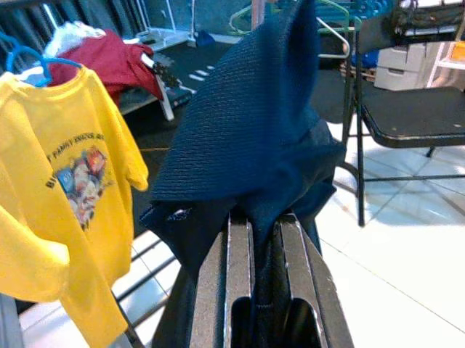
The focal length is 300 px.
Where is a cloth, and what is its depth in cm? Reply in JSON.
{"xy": [71, 163], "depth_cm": 54.0}
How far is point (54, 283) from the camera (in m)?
0.447
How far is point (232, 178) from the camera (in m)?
0.092
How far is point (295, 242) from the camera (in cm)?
7.9
